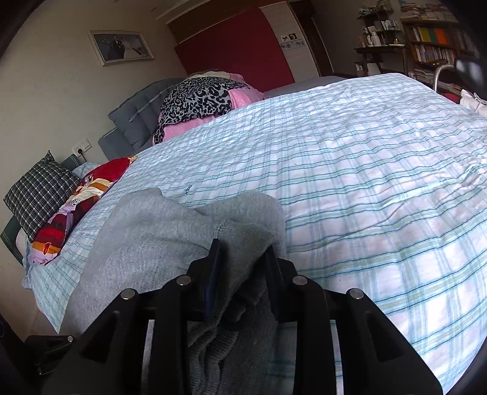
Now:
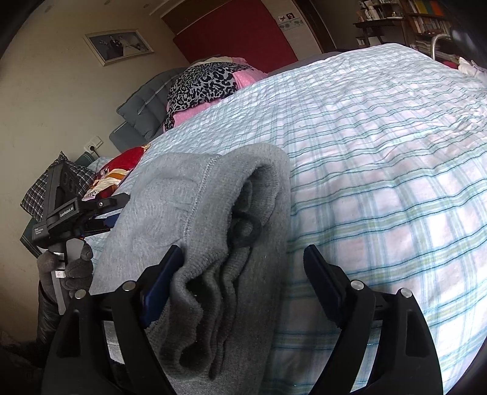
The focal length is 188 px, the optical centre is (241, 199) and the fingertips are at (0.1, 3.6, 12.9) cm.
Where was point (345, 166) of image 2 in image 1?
[346, 226]
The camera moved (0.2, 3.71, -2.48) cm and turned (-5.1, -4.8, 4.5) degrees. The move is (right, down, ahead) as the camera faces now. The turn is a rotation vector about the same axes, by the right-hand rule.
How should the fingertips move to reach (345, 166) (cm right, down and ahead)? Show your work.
Match in image 1: (346, 226)
Lens distortion: too large to triangulate
Estimated depth ≈ 16.8 cm
Right of the camera ≈ 10.6 cm
Down from the camera ≈ -3.3 cm
From the fingertips = (right, down, depth) - fingertips = (10.6, -3.3, 16.8) - (0.1, 3.6, 12.9) = (10.5, -6.9, 3.9) cm
Would the fingertips close on that exact spot? no
